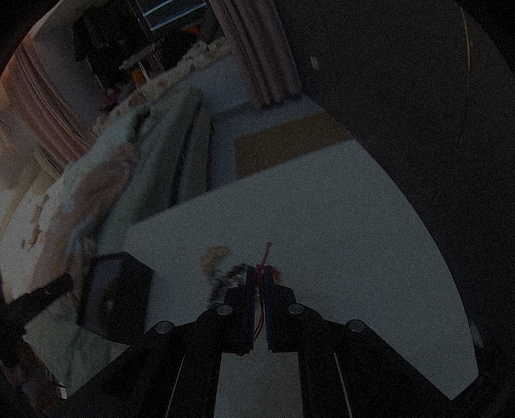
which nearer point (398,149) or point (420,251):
point (420,251)
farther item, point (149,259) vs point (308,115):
point (308,115)
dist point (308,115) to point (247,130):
450 mm
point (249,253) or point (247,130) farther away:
point (247,130)
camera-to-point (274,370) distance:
139 mm
